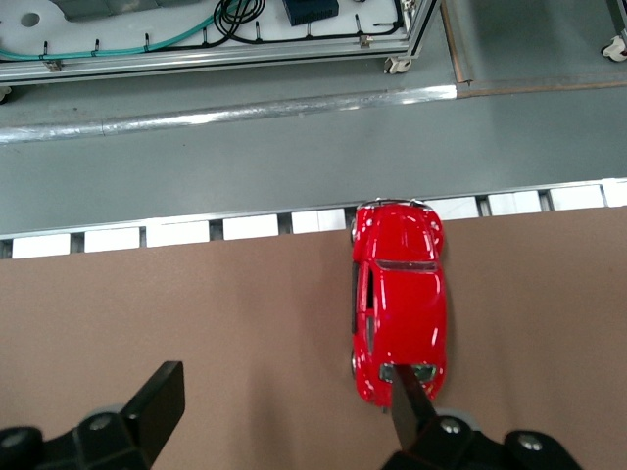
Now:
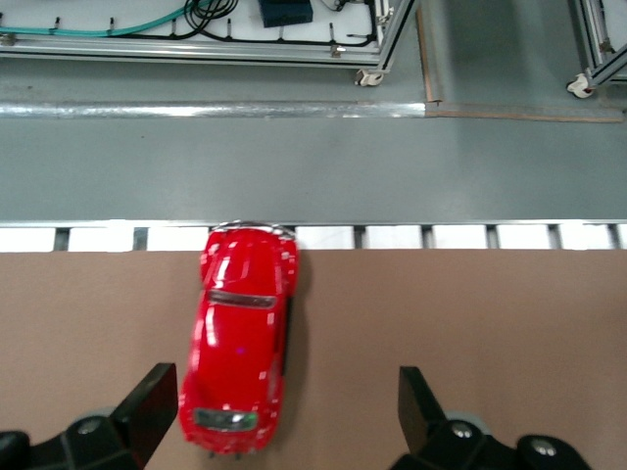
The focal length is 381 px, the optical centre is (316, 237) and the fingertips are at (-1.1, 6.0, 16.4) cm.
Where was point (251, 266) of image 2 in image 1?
[408, 236]
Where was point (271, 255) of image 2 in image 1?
[422, 225]
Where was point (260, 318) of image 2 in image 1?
[429, 280]
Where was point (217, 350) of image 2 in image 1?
[392, 312]
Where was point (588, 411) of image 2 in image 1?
out of view
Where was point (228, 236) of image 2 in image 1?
[378, 211]
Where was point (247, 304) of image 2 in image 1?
[414, 269]
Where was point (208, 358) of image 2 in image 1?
[386, 321]
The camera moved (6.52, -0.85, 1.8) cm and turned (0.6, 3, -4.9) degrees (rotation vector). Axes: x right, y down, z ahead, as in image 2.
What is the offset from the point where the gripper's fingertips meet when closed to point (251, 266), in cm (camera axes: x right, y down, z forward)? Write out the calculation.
Same point in image 1: (408, 236)
Lens distortion: small
Corrected for the turn = (408, 236) rotated by (-0.6, -3, 4.9) degrees = (387, 247)
Disparity in x = 387 - 251 = 136 px
Pixels from centre = 387 - 316 = 71 px
Depth = (focal length · move right - pixels from centre · move ahead) / disparity = (381 · 6.52 - 71 · 1.8) / 136 = (2484.12 - 127.8) / 136 = 2356.32 / 136 = 17.3 cm
Right of the camera = (x - centre x) · depth / focal length = (251 - 316) · 17.3 / 381 = -3.0 cm
Down from the camera = (y - centre y) · depth / focal length = (266 - 237) · 17.3 / 381 = 1.3 cm
From the fingertips = (right, down, depth) - fingertips = (-3.0, 1.3, 17.3) - (-1.1, 6.0, 16.4) = (-1.9, -4.7, 0.9) cm
Between the fingers? no
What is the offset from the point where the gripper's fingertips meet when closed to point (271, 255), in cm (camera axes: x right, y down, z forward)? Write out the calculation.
Same point in image 1: (422, 225)
Lens distortion: small
Corrected for the turn = (422, 225) rotated by (-0.6, -3, 4.9) degrees = (401, 237)
Disparity in x = 401 - 271 = 130 px
Pixels from centre = 401 - 316 = 85 px
Depth = (focal length · move right - pixels from centre · move ahead) / disparity = (381 · 6.52 - 85 · 1.8) / 130 = (2484.12 - 153) / 130 = 2331.12 / 130 = 17.9 cm
Right of the camera = (x - centre x) · depth / focal length = (271 - 316) · 17.9 / 381 = -2.1 cm
Down from the camera = (y - centre y) · depth / focal length = (255 - 237) · 17.9 / 381 = 0.8 cm
From the fingertips = (right, down, depth) - fingertips = (-2.1, 0.8, 17.9) - (-1.1, 6.0, 16.4) = (-1.0, -5.2, 1.5) cm
Between the fingers? no
